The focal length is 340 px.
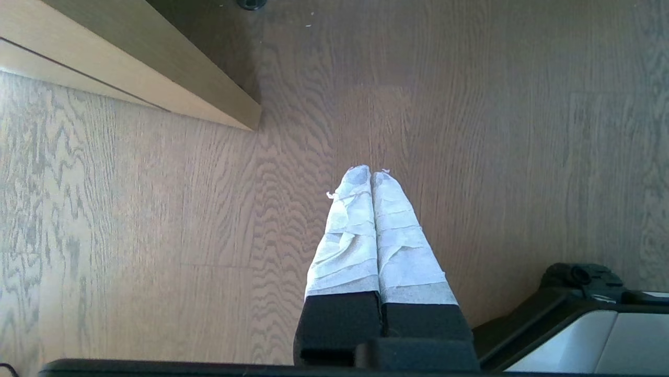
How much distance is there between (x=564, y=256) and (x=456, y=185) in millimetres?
223

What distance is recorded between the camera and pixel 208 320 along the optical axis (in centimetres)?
59.8

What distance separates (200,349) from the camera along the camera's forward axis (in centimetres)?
60.0

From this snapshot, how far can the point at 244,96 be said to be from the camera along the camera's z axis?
486mm

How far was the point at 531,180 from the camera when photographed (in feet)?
1.925

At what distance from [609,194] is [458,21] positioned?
1.300ft

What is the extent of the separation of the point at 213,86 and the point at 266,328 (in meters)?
0.413

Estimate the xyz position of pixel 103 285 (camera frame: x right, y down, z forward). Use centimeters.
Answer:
(-41.6, 16.3, 60.3)

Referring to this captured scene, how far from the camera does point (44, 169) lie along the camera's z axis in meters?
0.601

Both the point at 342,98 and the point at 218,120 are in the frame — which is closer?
the point at 218,120

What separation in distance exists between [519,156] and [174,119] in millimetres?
603

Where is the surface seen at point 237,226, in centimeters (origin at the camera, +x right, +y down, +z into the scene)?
(-17.2, 5.7, 59.3)

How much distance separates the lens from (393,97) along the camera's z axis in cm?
59.3

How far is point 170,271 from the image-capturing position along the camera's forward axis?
0.598 m

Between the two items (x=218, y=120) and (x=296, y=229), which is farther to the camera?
(x=296, y=229)

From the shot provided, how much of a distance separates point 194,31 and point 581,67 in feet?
2.232

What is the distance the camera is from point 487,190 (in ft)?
1.932

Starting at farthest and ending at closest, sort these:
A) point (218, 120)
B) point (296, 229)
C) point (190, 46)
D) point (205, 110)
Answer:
point (296, 229) → point (218, 120) → point (205, 110) → point (190, 46)

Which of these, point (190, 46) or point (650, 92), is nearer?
point (190, 46)

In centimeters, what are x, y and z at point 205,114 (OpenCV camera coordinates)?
(-19.3, -11.7, 49.9)

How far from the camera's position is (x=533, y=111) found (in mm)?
587

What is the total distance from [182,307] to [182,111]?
0.337 m

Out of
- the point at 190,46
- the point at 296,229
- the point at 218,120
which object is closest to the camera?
the point at 190,46
